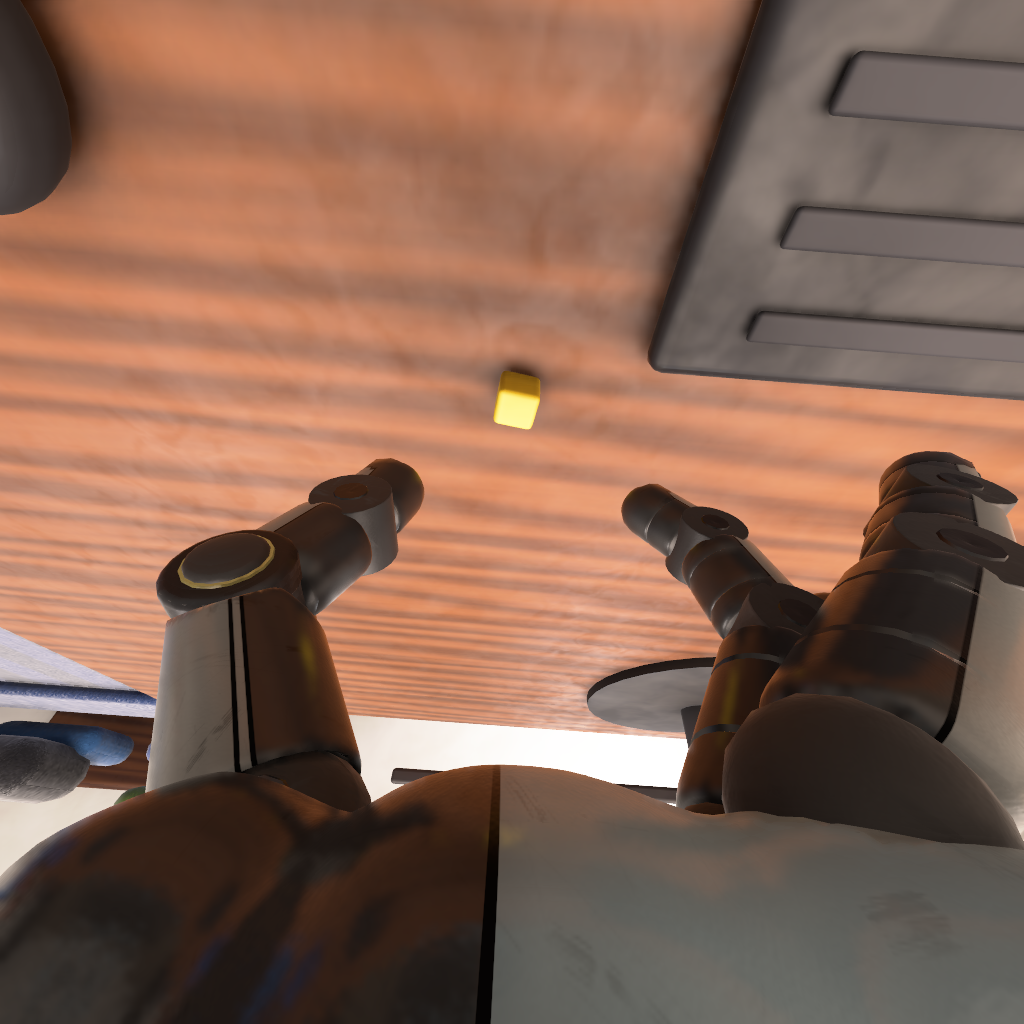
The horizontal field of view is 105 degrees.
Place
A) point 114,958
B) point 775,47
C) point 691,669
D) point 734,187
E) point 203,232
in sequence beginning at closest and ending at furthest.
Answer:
point 114,958 → point 775,47 → point 734,187 → point 203,232 → point 691,669

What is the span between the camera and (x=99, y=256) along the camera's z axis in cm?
18.2

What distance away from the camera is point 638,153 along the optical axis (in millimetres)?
146

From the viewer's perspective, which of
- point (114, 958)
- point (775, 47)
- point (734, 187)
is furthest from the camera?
point (734, 187)

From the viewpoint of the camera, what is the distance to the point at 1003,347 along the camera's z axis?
16.8 centimetres

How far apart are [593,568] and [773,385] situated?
19.9 centimetres

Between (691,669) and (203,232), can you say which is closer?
(203,232)

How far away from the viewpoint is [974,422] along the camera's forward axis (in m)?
0.223

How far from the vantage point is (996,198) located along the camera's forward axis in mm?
136

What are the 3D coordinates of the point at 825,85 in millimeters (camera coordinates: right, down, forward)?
(95, -129, 119)

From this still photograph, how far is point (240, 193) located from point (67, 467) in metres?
0.273

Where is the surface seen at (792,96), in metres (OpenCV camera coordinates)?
(0.086, -0.128, 0.121)

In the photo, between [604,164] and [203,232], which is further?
[203,232]

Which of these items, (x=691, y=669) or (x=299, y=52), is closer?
(x=299, y=52)

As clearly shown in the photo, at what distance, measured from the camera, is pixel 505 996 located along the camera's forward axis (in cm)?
1.9

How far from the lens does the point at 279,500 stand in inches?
12.10

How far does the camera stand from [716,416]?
9.01 inches

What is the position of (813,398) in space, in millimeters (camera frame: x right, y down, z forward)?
(166, -63, 217)

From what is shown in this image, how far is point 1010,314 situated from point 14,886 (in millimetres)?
302

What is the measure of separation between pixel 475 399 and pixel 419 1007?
229 millimetres

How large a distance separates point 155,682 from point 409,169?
939mm

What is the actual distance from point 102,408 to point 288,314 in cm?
15.9

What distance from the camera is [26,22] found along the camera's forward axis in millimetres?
121
